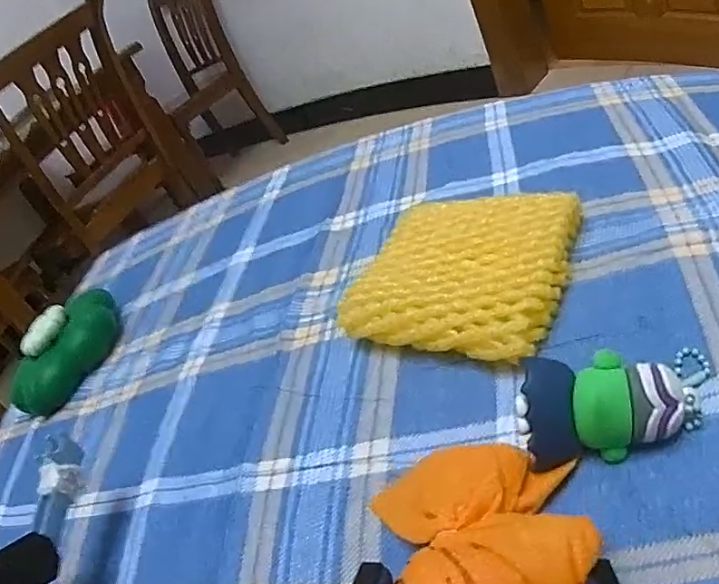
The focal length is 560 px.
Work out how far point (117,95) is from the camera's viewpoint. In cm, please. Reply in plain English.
Along the camera's viewing axis, point (117,95) is 137.2 cm out.

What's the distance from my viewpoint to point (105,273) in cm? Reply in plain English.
Seen from the camera, point (105,273) lies at a depth of 44.3 cm.

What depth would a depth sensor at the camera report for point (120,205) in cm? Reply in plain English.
Along the camera's viewing axis, point (120,205) is 140.1 cm out.

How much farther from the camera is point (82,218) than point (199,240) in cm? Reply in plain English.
Subtracting the depth of point (199,240) from that of point (82,218) gives 96.1 cm.

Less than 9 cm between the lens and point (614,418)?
No.

